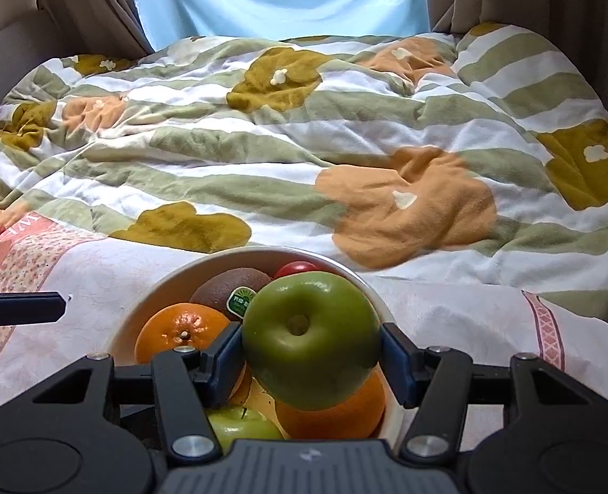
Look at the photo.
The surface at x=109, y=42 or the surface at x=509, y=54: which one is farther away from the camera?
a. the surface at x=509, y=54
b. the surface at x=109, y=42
b. the surface at x=109, y=42
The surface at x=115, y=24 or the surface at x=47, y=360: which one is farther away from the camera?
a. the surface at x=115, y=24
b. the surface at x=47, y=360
a. the surface at x=115, y=24
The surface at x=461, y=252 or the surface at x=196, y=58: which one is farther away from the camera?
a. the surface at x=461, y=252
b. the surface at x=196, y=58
b. the surface at x=196, y=58
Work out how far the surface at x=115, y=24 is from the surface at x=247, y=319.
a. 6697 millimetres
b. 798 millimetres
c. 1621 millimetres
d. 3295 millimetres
c. 1621 millimetres
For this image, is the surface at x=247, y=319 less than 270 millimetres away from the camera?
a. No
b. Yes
b. Yes
